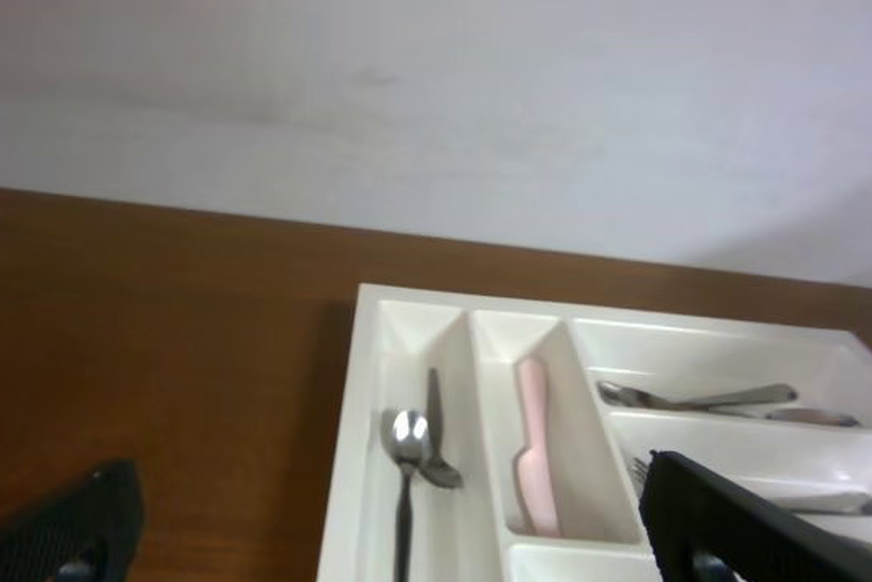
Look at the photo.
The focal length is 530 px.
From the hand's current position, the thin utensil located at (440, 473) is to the right.
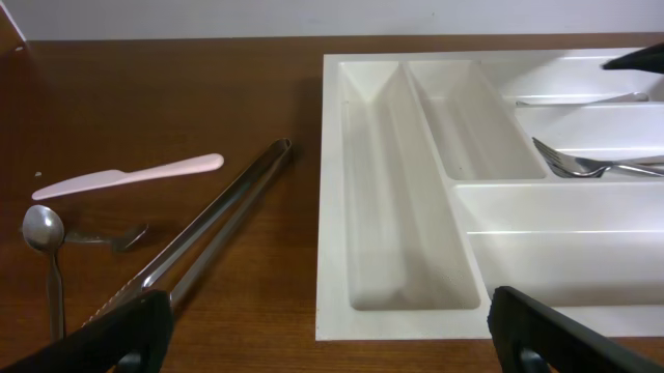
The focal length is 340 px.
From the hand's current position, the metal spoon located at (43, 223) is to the left.
